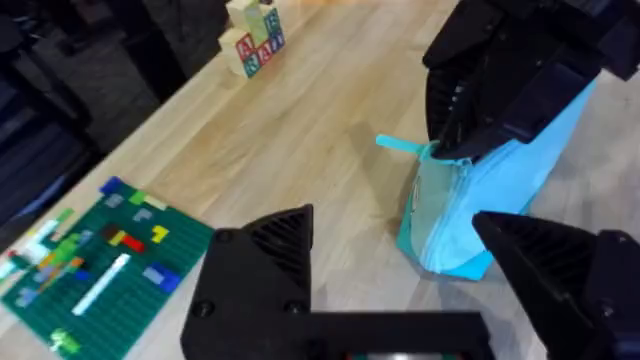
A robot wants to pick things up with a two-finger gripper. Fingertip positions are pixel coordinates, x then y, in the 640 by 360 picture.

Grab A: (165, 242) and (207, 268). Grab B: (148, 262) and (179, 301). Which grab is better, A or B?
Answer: B

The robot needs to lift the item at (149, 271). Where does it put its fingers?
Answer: [[151, 295], [180, 262]]

